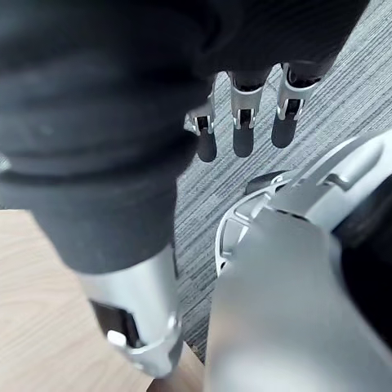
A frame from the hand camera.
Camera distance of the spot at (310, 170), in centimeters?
17.4 cm
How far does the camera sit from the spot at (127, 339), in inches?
3.1 in
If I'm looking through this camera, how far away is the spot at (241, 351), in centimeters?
9.4 cm
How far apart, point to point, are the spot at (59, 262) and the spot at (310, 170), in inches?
19.0 in
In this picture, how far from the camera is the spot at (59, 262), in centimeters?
48.0 cm
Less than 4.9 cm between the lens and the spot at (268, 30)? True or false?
false
